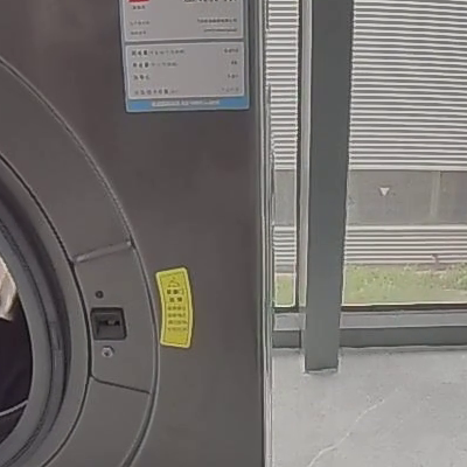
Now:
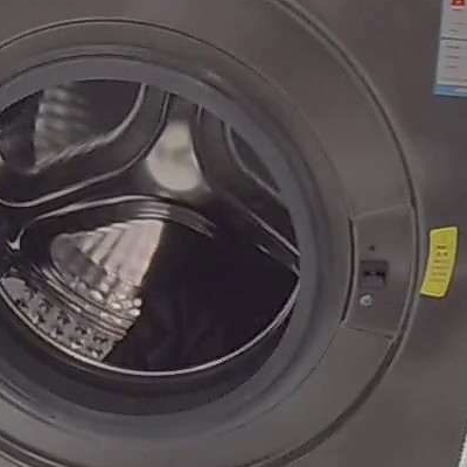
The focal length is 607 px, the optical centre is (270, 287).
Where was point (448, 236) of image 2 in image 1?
[179, 278]
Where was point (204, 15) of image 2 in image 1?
out of view
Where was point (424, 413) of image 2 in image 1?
out of view
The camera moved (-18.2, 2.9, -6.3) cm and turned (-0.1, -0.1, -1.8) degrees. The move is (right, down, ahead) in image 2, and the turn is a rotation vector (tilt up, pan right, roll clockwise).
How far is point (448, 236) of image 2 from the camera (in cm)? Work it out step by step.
Match in image 1: (179, 278)
Lens distortion: small
Corrected for the turn = (179, 278) rotated by (0.1, 0.1, 1.8) degrees = (180, 274)
Disparity in x = 180 - 448 = -268 px
Pixels from centre = 180 - 270 = -90 px
Depth = (focal length · move right - pixels from centre · move ahead) / disparity = (607 · (-18.2) - (-90) · (-6.3)) / (-268) = (-11047.4 - 567) / (-268) = -11614.4 / (-268) = 43.3 cm
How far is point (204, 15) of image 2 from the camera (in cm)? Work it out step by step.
Match in image 1: out of view, so can't triangulate
Depth by eye ≈ 37.1 cm
